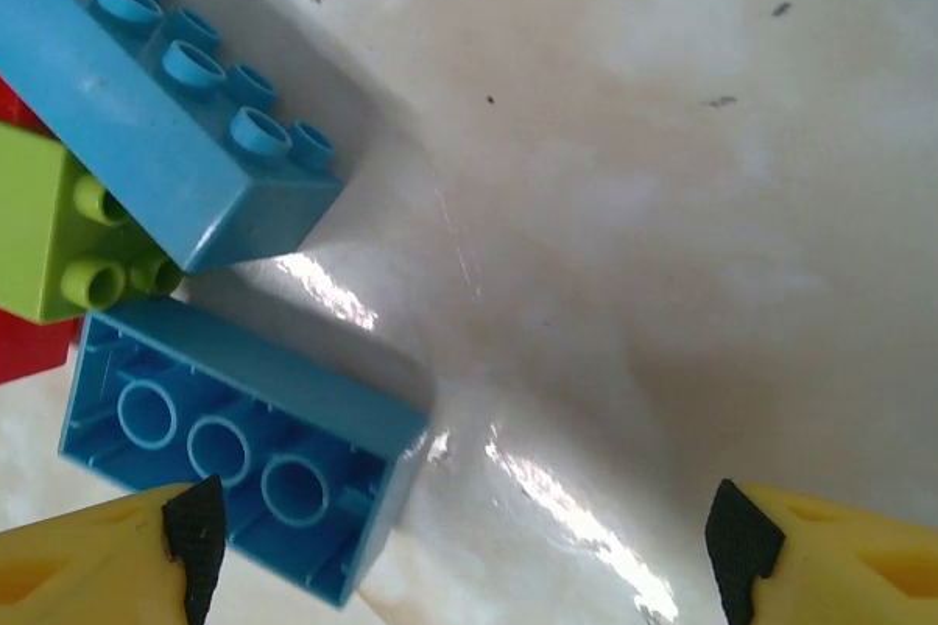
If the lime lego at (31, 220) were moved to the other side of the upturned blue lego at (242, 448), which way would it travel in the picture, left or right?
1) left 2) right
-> 2
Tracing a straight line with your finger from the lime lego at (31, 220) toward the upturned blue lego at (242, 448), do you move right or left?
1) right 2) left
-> 1
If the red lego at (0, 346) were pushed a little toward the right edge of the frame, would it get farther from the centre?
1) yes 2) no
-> 2
